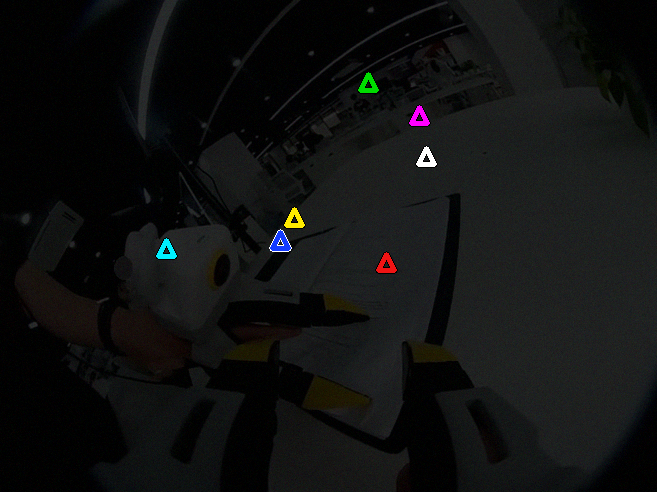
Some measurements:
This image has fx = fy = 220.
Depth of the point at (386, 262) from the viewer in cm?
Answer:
25.5 cm.
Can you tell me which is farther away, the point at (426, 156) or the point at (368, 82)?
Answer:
The point at (368, 82).
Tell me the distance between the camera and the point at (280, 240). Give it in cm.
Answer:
65.8 cm.
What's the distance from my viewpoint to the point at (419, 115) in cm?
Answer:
177.8 cm.
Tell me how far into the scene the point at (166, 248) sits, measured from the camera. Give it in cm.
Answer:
10.6 cm.
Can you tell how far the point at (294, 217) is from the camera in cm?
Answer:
78.4 cm.
